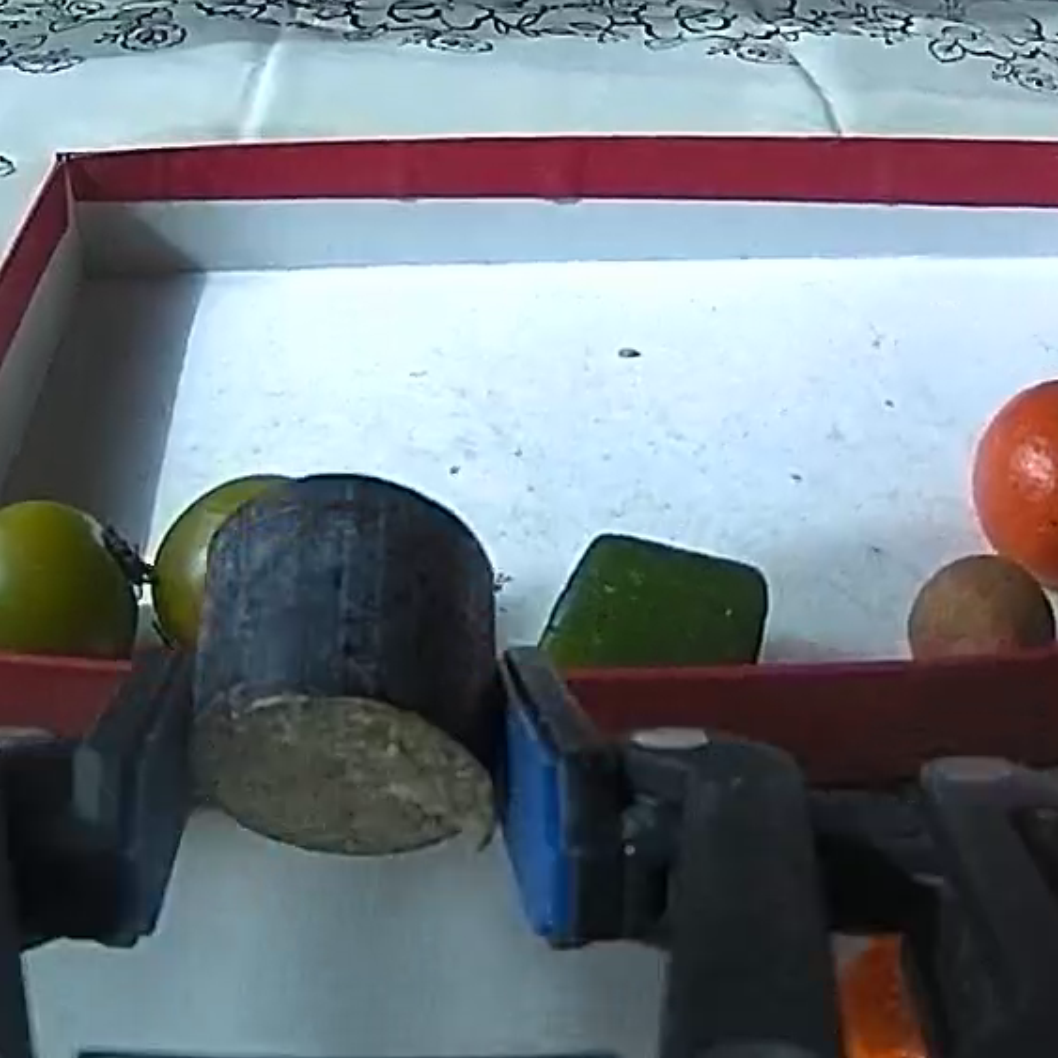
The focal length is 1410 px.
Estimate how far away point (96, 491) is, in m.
0.286
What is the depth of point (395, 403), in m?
0.312
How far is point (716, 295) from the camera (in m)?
0.347
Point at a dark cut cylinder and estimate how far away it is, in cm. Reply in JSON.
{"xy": [350, 669], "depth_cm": 12.9}
